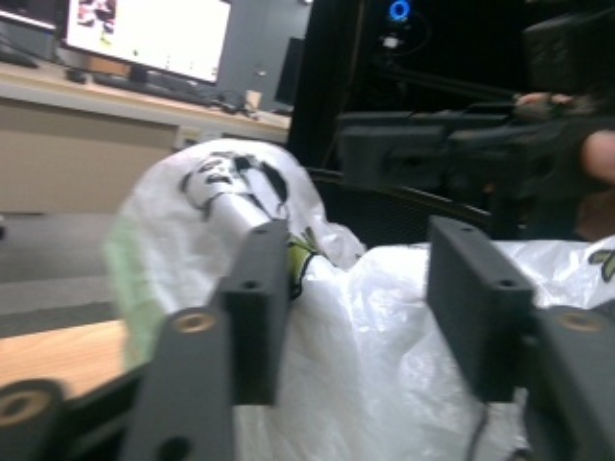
I'd like the distance from the camera to the point at (147,24). I need it in feet. Return JSON. Answer: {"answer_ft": 5.4}
What is the distance between the camera and the point at (550,412) in feet? Return JSON. Answer: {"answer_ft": 0.2}
Straight-line distance, the point at (200,135) to the point at (147,24) in feet? Return JSON. Answer: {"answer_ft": 1.7}
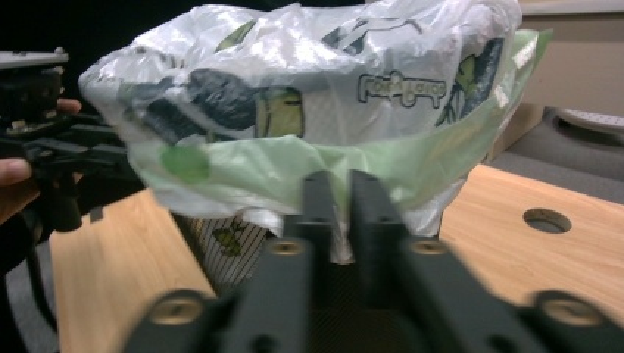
I'd like the distance from the camera to the point at (287,269). I need it in feet. Return JSON. Answer: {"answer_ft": 0.2}
What is the distance between the camera and the point at (256,91) in feet? Return JSON. Answer: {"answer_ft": 0.4}
Straight-line distance, the point at (256,91) to the point at (393,115) in feet? Return JSON. Answer: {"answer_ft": 0.2}
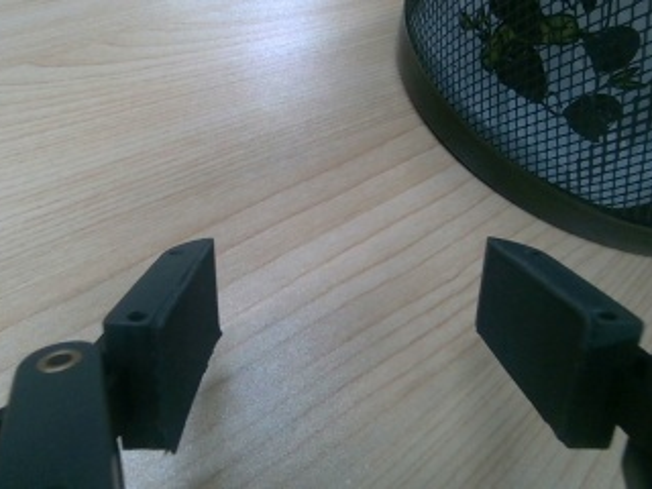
I'd like the distance from the camera to the point at (286,216). I need it in feet. Return JSON. Answer: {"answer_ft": 0.5}
What is the distance between the camera and the point at (233,359) in feet? Return JSON. Answer: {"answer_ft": 0.4}
Straight-line distance, the point at (153,72) to the point at (367,300) in feet? Return JSON. Answer: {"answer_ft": 0.4}
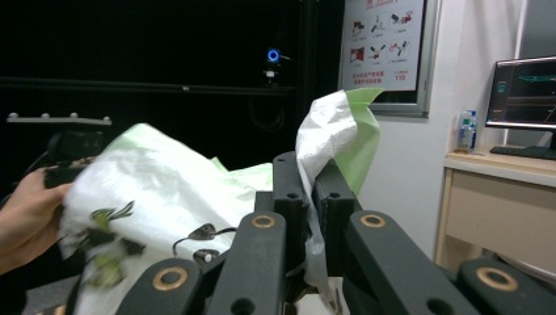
I'd like the distance from the camera to the point at (453,91). I need it in feet. Return JSON. Answer: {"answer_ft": 4.4}
What is the distance between the camera and the point at (316,49) in feet? Return JSON. Answer: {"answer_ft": 5.4}
Straight-line distance, the point at (304,64) to the point at (265,129) in feet? Return JSON. Answer: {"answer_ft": 1.4}
